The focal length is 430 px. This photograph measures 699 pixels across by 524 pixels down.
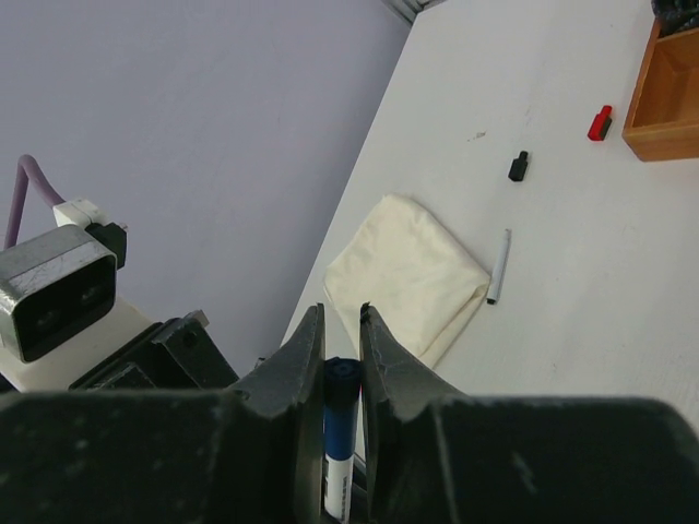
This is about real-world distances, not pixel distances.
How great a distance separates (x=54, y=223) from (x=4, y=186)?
0.071 meters

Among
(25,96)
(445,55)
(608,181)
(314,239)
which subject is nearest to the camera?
(608,181)

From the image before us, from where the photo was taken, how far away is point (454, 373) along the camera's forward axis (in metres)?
0.452

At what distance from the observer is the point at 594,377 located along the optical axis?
346mm

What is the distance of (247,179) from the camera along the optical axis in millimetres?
722

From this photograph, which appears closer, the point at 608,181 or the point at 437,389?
the point at 437,389

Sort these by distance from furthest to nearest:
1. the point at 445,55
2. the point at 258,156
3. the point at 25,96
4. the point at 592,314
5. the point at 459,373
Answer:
1. the point at 258,156
2. the point at 445,55
3. the point at 25,96
4. the point at 459,373
5. the point at 592,314

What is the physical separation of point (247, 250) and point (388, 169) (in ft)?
0.919

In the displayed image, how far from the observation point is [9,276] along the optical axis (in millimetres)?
145

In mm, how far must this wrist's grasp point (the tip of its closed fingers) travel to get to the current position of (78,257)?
104

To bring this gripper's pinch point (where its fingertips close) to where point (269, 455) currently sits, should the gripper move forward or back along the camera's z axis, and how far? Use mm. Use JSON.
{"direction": "back", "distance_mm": 99}

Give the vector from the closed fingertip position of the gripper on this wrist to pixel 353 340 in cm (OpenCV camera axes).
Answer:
(0.7, 8.5, 41.8)

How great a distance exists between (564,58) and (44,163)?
2.205ft

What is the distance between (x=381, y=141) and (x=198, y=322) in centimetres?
58.3

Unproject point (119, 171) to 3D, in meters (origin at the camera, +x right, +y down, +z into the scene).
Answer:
(-0.337, -0.134, 0.620)

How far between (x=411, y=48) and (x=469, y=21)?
0.127 metres

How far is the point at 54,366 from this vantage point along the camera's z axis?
169 mm

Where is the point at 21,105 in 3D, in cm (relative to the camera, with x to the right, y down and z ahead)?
(-42.6, -20.5, 54.8)

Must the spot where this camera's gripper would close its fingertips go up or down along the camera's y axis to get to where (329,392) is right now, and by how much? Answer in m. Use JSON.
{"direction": "down", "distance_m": 0.022}

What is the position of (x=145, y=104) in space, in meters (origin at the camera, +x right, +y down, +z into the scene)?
(-0.299, -0.234, 0.621)

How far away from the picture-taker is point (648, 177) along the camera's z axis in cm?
36.8

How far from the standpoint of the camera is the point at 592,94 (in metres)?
0.439

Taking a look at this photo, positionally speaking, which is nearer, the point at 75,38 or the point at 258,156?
the point at 75,38

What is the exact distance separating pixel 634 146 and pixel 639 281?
11.4 cm

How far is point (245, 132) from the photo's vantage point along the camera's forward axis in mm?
705

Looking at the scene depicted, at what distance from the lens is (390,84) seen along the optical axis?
76.3cm

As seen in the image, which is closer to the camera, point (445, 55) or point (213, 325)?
point (445, 55)
